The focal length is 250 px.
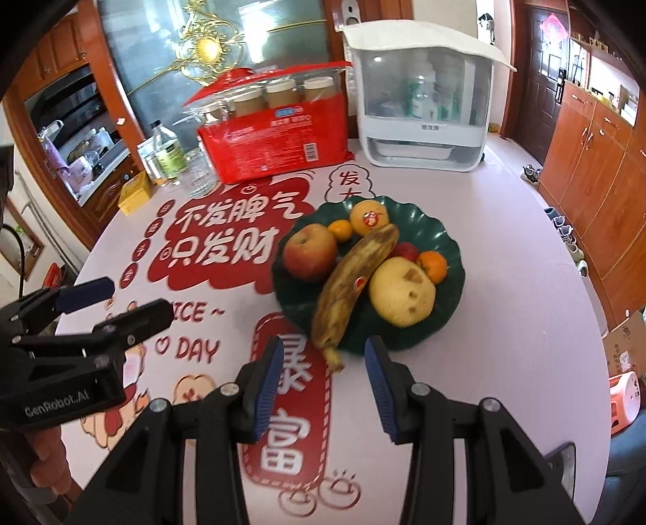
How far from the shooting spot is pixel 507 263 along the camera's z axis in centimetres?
29.0

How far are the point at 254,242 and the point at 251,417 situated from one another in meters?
0.339

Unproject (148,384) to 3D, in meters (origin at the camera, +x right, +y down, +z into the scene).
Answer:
(-0.245, 0.150, 0.258)

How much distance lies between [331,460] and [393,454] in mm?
62

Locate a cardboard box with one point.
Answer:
[630, 343]

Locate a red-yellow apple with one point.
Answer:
(310, 251)

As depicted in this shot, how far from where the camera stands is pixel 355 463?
19.1cm

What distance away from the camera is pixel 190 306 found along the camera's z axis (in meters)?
0.324

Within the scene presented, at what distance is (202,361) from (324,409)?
163mm

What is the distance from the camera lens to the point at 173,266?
0.378 m

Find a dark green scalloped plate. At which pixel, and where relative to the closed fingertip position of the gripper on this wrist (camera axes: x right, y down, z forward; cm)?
(438, 230), offset (15.5, -10.0, 17.7)

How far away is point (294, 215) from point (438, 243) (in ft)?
0.761

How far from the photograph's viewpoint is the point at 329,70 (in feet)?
1.083

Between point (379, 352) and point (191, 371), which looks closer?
point (379, 352)

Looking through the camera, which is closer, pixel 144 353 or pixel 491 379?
pixel 491 379

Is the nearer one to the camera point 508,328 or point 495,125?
point 508,328

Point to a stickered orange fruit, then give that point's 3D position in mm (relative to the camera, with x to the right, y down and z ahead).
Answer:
(368, 218), at (57, -75, 304)

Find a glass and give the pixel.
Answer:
(198, 174)

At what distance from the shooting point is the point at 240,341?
11.19 inches

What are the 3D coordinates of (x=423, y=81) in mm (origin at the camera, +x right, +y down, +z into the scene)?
(170, -334, 296)

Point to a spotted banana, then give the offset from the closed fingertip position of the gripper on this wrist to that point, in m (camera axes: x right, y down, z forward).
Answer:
[353, 281], offset (0.028, -0.033, 0.109)

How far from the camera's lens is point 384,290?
234mm

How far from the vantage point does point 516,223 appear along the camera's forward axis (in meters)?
0.328
